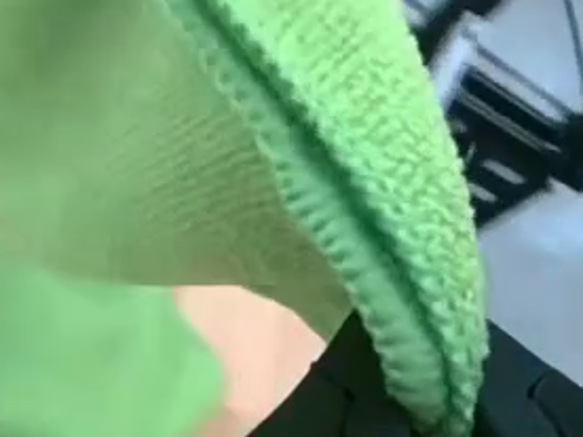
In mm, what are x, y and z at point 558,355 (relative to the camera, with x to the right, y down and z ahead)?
(783, 401, 1950)

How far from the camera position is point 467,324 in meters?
0.075

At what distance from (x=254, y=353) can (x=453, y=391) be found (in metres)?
0.373

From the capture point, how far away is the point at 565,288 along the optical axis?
7.032ft

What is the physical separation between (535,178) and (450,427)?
0.731 m

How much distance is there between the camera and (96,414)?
370 millimetres

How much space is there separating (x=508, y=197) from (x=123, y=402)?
0.541 metres

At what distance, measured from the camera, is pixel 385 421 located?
6.4 centimetres

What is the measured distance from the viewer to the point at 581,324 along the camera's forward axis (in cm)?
208.6

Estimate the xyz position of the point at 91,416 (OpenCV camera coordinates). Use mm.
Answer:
(-103, 103, 368)

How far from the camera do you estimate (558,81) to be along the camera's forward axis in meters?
3.051

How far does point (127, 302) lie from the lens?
407 millimetres

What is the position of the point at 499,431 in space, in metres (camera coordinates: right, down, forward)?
(0.019, 0.020, 0.062)

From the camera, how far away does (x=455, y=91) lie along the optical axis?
0.639 m

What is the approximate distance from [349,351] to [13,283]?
0.335 meters

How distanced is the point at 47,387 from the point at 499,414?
33.9cm

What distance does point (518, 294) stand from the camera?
2005 millimetres

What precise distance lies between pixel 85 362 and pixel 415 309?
0.336 meters
